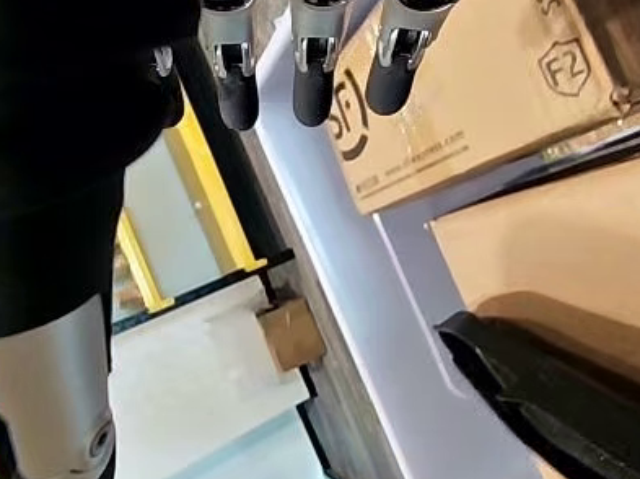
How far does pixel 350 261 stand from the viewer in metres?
0.57

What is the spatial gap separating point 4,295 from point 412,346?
1.835ft

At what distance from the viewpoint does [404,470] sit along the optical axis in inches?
23.51

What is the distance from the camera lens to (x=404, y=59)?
5.84 inches

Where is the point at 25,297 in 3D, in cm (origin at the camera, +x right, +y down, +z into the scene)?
(-3.7, 0.7, 6.3)

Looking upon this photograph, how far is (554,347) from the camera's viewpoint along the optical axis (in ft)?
1.47

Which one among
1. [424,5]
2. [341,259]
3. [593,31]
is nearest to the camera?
[424,5]

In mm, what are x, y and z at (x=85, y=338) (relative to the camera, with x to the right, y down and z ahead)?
(-34, 14, 74)

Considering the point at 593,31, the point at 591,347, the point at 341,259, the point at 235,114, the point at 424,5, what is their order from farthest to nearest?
the point at 341,259, the point at 591,347, the point at 593,31, the point at 235,114, the point at 424,5

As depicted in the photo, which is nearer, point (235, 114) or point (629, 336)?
point (235, 114)

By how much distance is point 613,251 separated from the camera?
1.184 ft

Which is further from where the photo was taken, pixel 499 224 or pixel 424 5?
pixel 499 224

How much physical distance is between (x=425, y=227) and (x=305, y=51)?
439 millimetres

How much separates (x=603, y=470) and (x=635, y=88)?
233 millimetres

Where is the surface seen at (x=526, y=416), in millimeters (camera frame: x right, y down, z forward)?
(150, 128, 396)

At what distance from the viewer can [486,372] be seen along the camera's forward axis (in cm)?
43.8

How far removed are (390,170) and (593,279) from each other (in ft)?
0.62

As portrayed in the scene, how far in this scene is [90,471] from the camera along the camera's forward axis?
0.09m

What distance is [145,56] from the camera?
2.36 inches

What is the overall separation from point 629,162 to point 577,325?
14.3cm

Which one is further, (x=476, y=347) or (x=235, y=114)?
(x=476, y=347)

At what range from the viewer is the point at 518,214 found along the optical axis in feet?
1.40

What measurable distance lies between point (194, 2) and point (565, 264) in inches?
15.68
